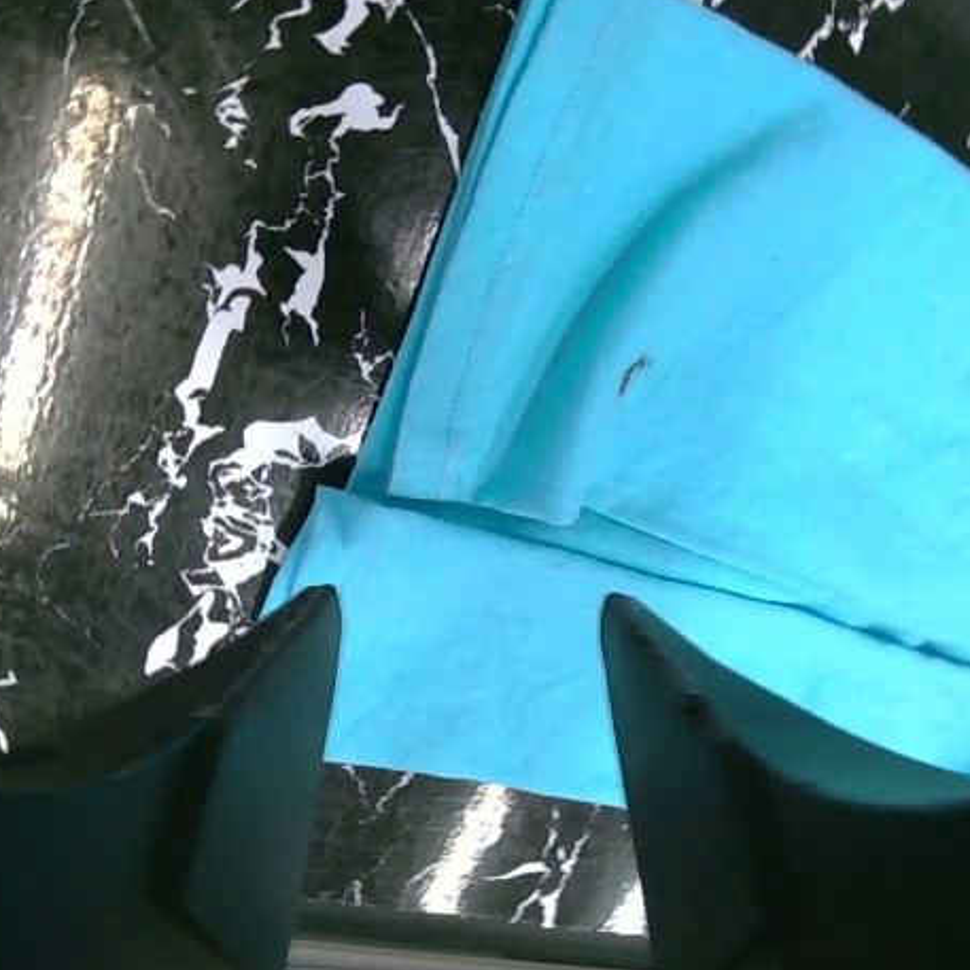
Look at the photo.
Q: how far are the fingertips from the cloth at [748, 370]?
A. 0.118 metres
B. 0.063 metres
A
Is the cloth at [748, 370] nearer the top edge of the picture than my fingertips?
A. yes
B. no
A
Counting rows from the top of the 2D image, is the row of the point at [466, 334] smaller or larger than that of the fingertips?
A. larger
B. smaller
B
